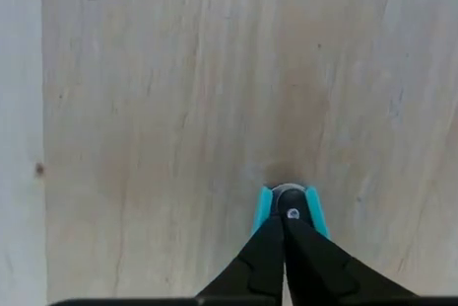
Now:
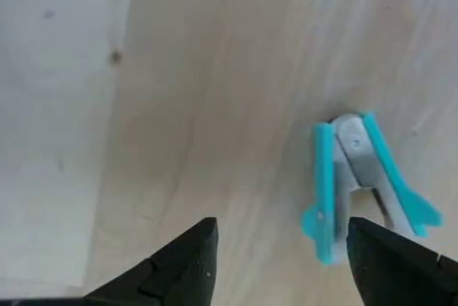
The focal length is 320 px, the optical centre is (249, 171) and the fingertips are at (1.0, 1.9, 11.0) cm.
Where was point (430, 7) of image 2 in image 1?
[340, 86]
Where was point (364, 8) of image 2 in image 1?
[270, 90]
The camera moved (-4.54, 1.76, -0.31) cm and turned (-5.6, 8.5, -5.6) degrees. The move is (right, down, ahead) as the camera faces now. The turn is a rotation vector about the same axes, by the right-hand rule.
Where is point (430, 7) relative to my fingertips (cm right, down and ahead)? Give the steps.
In image 1: (340, 86)
Lens distortion: small
With the camera's turn undone = (340, 86) rotated by (5.6, -8.5, 5.6) degrees = (302, 62)
Parallax in x = 302 - 430 = -128 px
Pixels from centre = 302 - 249 = 53 px
Depth = (focal length * move right - pixels from centre * move ahead) / parallax = (320 * (-4.54) - 53 * (-0.31)) / (-128) = (-1452.8 - (-16.43)) / (-128) = -1436.37 / (-128) = 11.2 cm
Right of the camera = (x - centre x) * depth / focal length = (430 - 249) * 11.2 / 320 = 6.3 cm
Down from the camera = (y - centre y) * depth / focal length = (7 - 171) * 11.2 / 320 = -5.7 cm
Offset = (right, down, depth) - fingertips = (6.3, -5.7, 11.2) - (1.0, 1.9, 11.0) = (5.3, -7.6, 0.2) cm
Between the fingers? no
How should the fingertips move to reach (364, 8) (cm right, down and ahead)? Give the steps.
In image 1: (270, 90)
Lens distortion: small
With the camera's turn undone = (270, 90) rotated by (5.6, -8.5, 5.6) degrees = (232, 56)
Parallax in x = 232 - 364 = -132 px
Pixels from centre = 232 - 249 = -17 px
Depth = (focal length * move right - pixels from centre * move ahead) / parallax = (320 * (-4.54) - (-17) * (-0.31)) / (-132) = (-1452.8 - 5.27) / (-132) = -1458.07 / (-132) = 11.0 cm
Right of the camera = (x - centre x) * depth / focal length = (364 - 249) * 11.0 / 320 = 4.0 cm
Down from the camera = (y - centre y) * depth / focal length = (8 - 171) * 11.0 / 320 = -5.6 cm
Offset = (right, down, depth) - fingertips = (4.0, -5.6, 11.0) - (1.0, 1.9, 11.0) = (3.0, -7.5, 0.0) cm
Between the fingers? no
